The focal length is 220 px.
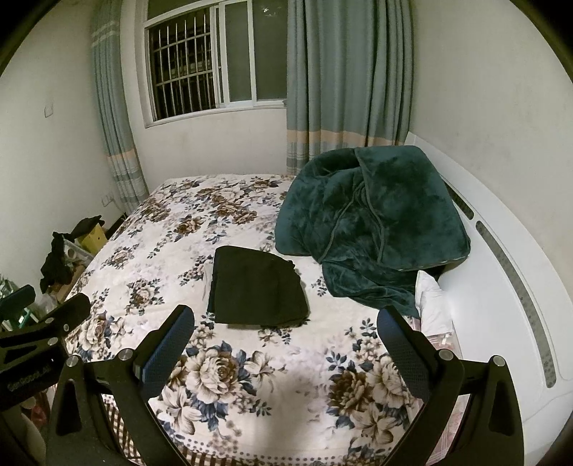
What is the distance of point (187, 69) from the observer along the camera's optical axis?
4.834ft

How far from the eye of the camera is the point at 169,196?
1.515 m

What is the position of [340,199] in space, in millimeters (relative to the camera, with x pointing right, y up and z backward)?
(272, 216, -1064)

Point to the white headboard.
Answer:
[508,273]

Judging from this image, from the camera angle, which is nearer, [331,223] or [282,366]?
[282,366]

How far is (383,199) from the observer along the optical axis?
0.941 meters

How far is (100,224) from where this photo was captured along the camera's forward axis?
5.214 feet

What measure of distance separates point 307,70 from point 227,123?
0.839 m

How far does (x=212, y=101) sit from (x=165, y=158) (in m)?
0.766

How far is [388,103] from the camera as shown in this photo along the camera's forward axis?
4.221ft

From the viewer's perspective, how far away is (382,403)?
1.669ft

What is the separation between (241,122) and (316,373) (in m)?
1.869

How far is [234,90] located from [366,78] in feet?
3.612

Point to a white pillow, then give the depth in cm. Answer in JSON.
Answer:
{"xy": [432, 301], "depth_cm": 73.2}

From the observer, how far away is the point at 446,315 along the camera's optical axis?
2.339ft

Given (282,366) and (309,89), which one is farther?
(309,89)

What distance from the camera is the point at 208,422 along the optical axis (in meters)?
0.475

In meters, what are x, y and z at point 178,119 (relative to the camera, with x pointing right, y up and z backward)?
(-1.037, 1.194, -1.706)

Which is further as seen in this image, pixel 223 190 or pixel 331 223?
pixel 223 190
